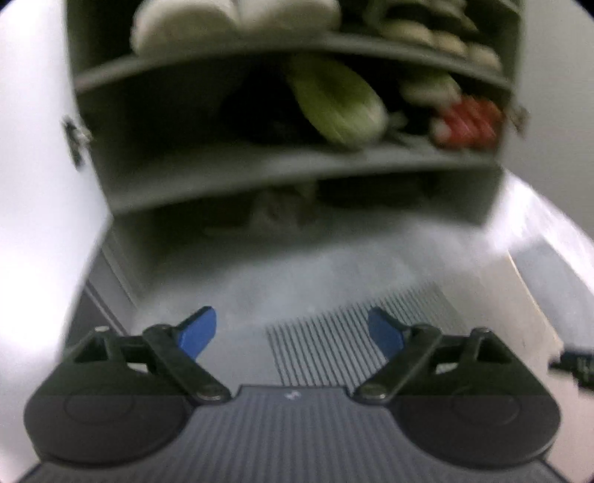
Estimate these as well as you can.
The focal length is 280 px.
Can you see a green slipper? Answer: Yep
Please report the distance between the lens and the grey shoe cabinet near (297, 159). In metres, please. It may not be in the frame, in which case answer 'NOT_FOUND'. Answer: 0.376 metres
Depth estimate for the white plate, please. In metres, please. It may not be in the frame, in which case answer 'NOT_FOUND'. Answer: NOT_FOUND
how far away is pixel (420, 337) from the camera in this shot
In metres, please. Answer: 0.088 metres
